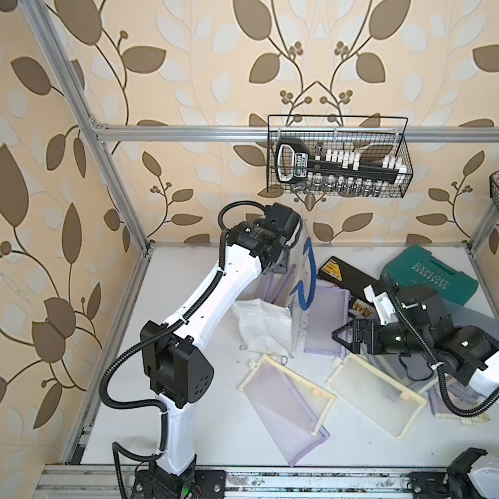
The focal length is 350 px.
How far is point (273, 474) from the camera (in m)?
0.786
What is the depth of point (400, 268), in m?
1.107
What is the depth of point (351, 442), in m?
0.825
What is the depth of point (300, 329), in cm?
101.6
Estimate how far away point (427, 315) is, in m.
0.559
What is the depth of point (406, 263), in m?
1.118
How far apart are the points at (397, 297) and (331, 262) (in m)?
0.566
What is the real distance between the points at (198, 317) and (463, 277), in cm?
89.4
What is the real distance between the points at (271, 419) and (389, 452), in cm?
28.6
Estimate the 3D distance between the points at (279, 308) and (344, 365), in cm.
28.1
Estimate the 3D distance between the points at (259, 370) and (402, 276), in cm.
53.1
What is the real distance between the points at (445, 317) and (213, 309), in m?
0.376
